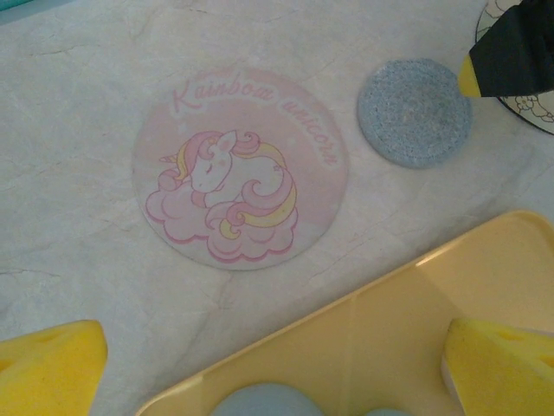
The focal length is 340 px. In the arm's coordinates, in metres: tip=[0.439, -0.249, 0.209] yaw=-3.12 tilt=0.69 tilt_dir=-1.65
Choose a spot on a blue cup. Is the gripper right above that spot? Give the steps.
Blue cup: pixel (260, 401)
Spot straight below the gripper: (255, 307)
Gap right in the picture ≈ 0.002 m
Gap up in the picture ≈ -0.060 m
Picture right, in the arm's axes = (cos(yaw), sin(yaw)) = (cos(-3.12), sin(-3.12)) = (-1.000, -0.022)
Picture up, in the arm's axes = (-sin(yaw), cos(yaw)) = (0.022, -1.000)
Move = gap right × picture right + gap up × picture up = 0.002 × (-1.000, -0.022) + (-0.060) × (0.022, -1.000) = (-0.003, 0.060) m
Goal = tip + move = (0.439, -0.249) + (-0.003, 0.060) = (0.436, -0.189) m
Distance to move = √((-0.003)² + 0.060²) = 0.060 m
Lined up (within 0.02 m)? 0.060 ≥ 0.02, so no
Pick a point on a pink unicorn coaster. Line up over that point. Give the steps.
Pink unicorn coaster: pixel (240, 169)
Spot straight below the gripper: (255, 307)
Gap right in the picture ≈ -0.014 m
Gap up in the picture ≈ 0.113 m
Picture right, in the arm's axes = (cos(yaw), sin(yaw)) = (cos(-3.12), sin(-3.12)) = (-1.000, -0.022)
Picture up, in the arm's axes = (-sin(yaw), cos(yaw)) = (0.022, -1.000)
Move = gap right × picture right + gap up × picture up = -0.014 × (-1.000, -0.022) + 0.113 × (0.022, -1.000) = (0.016, -0.113) m
Goal = tip + move = (0.439, -0.249) + (0.016, -0.113) = (0.455, -0.362) m
Distance to move = √(0.016² + (-0.113)²) = 0.114 m
Lined up already (within 0.02 m)? 0.114 ≥ 0.02, so no
